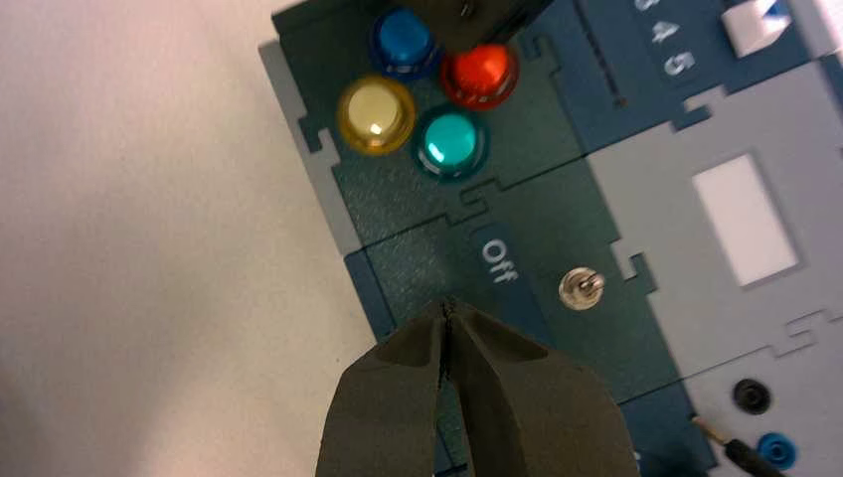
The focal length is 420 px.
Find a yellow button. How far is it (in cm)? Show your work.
Location: (376, 111)
Edges: (337, 114), (415, 114)
Size in pixels = 415 - 337 = 78 px
Real size ~ 3.2 cm
Depth = focal length * real size / size in pixels = 420 * 3.2 / 78 = 17.2 cm
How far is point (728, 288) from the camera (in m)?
0.168
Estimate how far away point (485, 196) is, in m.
0.174
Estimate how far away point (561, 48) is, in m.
0.173
